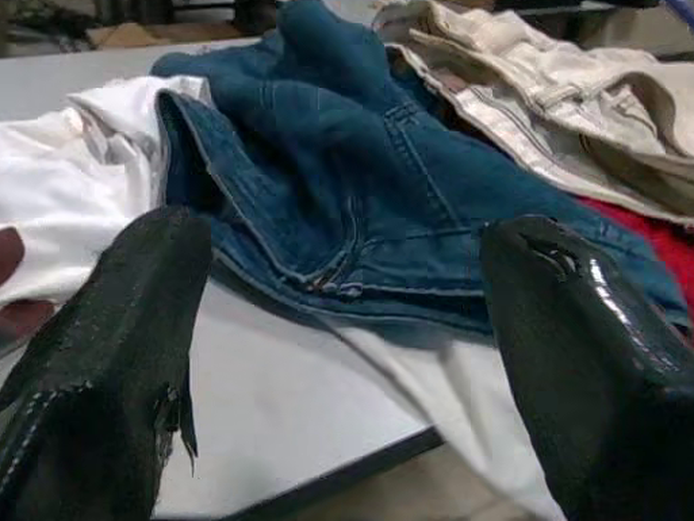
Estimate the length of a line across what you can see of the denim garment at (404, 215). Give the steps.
True size ≈ 11.4 cm
Endpoints: (330, 313), (465, 137)
Apparent size = √((465 - 330)² + (313 - 137)²) = 222 px
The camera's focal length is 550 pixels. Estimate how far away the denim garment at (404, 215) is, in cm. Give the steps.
Depth = focal length × true size / apparent size = 550 × 11.4 / 222 = 28.2 cm
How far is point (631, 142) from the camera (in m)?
0.37
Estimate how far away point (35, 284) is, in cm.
25.8
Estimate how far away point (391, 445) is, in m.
0.22
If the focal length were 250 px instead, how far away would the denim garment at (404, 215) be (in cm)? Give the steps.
Depth = focal length × true size / apparent size = 250 × 11.4 / 222 = 12.8 cm
